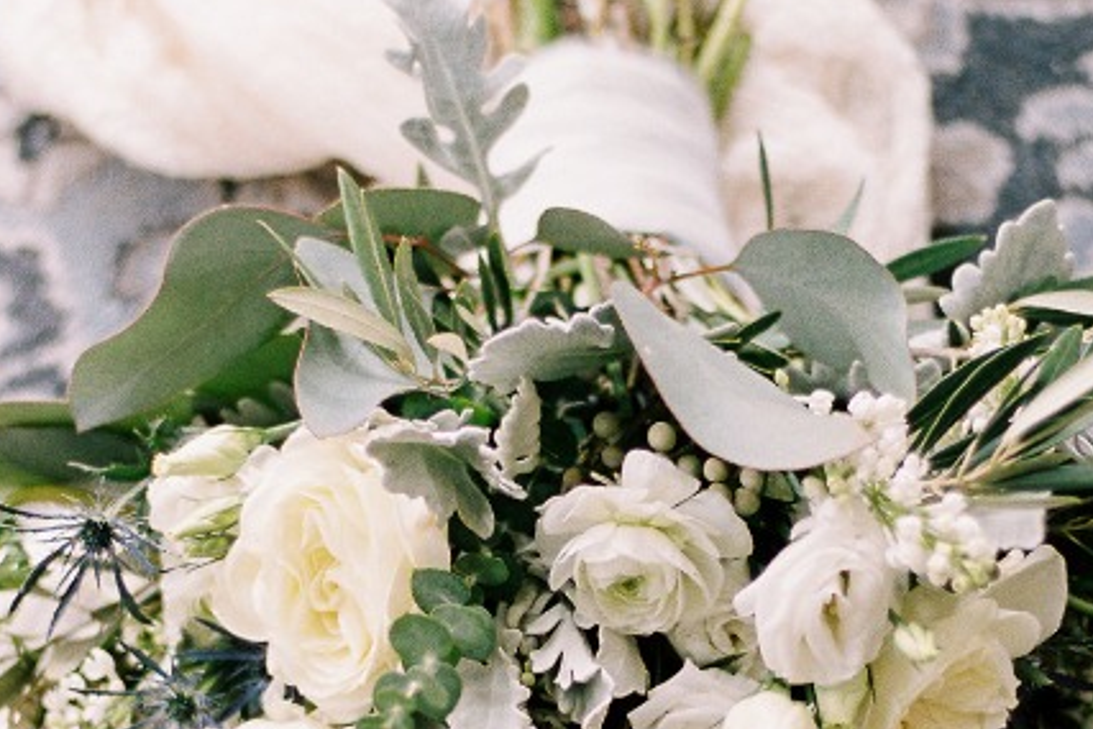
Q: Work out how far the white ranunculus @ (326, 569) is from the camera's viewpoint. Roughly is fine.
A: In this image, the depth of the white ranunculus @ (326, 569) is roughly 75 cm.
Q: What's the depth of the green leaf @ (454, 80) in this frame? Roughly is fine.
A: From the viewpoint of this photo, the green leaf @ (454, 80) is 80 cm away.
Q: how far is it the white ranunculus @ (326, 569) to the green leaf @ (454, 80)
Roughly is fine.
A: Straight-line distance, the white ranunculus @ (326, 569) to the green leaf @ (454, 80): 14 cm.
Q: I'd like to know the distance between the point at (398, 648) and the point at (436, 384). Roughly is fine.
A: A string stretched from the point at (398, 648) to the point at (436, 384) would measure 7 cm.
